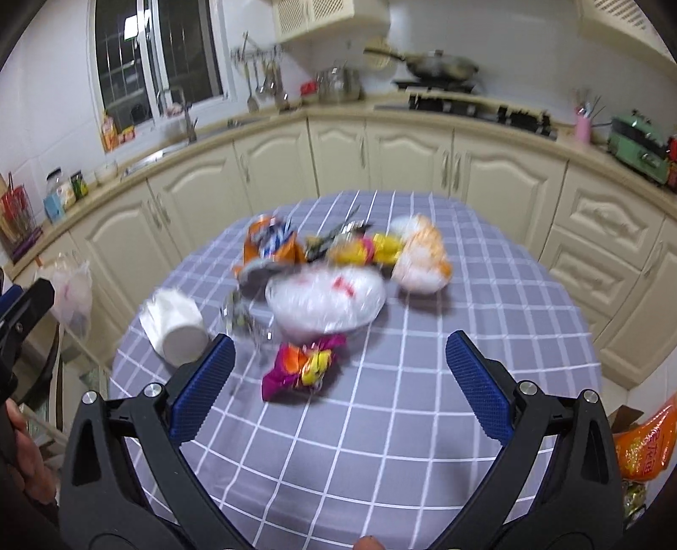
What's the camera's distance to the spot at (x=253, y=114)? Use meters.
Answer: roughly 1.528 m
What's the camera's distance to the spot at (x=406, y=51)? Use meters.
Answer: roughly 1.120 m
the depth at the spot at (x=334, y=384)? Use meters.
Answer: roughly 0.200 m
